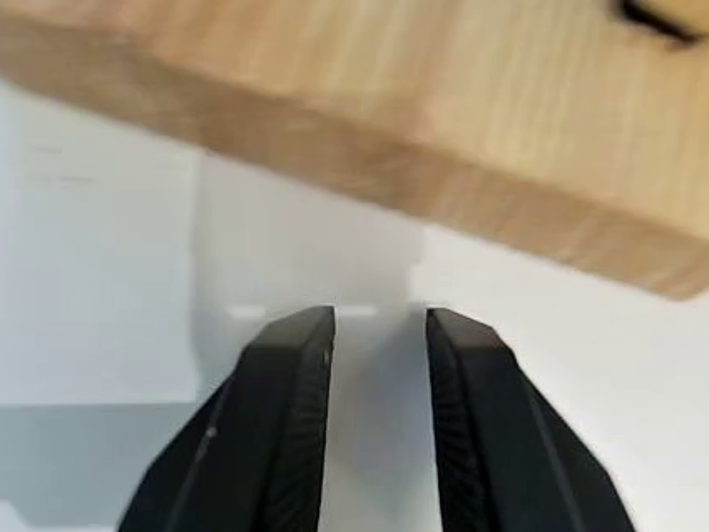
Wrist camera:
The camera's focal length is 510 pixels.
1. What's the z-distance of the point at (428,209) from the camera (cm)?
11 cm
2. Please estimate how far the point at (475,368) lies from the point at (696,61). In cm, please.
8 cm
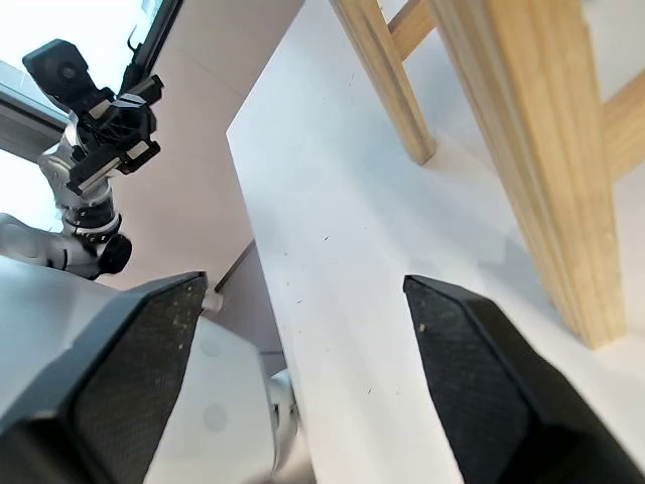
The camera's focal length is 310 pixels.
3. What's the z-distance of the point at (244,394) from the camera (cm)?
27 cm
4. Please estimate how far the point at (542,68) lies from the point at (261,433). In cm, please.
28 cm
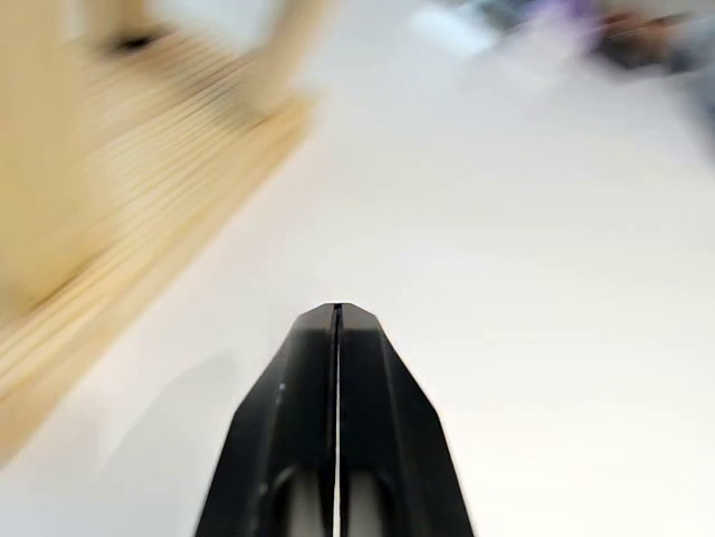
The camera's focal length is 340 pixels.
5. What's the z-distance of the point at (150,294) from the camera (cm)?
16 cm
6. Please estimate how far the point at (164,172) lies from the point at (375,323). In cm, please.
17 cm
